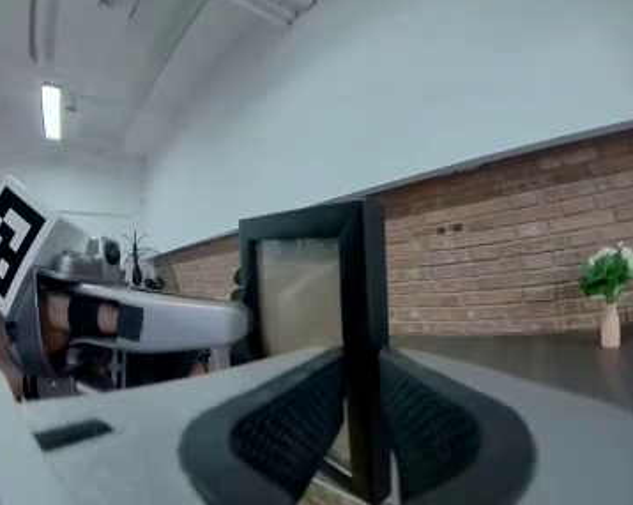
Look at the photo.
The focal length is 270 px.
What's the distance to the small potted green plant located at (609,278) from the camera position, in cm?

Approximately 45.8 centimeters.

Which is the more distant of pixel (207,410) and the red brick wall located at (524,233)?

The red brick wall located at (524,233).

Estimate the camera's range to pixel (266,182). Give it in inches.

The depth is 65.6 inches.

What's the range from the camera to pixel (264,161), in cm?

Looks like 167.4 centimeters.

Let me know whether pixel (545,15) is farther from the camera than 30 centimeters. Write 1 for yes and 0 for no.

1

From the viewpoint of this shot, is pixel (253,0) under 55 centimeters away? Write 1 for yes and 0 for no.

0

